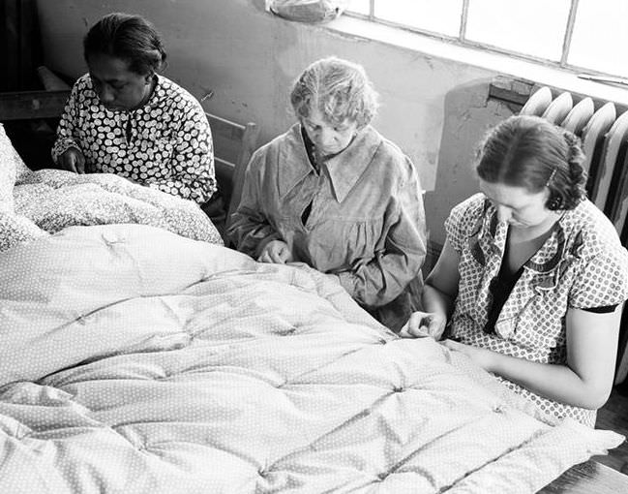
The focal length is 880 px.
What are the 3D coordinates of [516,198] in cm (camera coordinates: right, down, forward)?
(46, -11, 201)

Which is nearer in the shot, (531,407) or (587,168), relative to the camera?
(531,407)

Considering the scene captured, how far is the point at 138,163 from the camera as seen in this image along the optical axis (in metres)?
3.15

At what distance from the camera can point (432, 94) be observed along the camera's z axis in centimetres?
354

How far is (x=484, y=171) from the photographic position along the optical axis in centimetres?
205

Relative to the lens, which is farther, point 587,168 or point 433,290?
point 587,168

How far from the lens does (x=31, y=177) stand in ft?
9.31

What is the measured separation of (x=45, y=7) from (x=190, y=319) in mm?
3606

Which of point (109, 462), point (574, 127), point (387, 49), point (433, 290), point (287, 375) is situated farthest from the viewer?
point (387, 49)

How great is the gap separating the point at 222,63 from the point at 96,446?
116 inches

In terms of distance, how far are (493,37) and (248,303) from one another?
76.5 inches

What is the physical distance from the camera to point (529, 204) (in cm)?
202

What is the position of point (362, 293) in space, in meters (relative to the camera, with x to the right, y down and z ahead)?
(0.14, 0.13, 2.55)

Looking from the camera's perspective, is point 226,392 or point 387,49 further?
point 387,49

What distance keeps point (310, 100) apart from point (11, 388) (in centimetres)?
107

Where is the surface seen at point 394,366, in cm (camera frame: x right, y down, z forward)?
(18, 27, 199)

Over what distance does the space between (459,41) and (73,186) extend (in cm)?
177

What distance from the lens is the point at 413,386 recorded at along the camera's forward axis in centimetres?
195

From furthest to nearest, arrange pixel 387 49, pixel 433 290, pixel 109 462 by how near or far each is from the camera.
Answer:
pixel 387 49 > pixel 433 290 > pixel 109 462

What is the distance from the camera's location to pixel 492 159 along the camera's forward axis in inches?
79.8

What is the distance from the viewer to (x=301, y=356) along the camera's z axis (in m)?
1.95

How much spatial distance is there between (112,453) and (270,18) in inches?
110

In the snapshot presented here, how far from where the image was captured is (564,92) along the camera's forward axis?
318cm
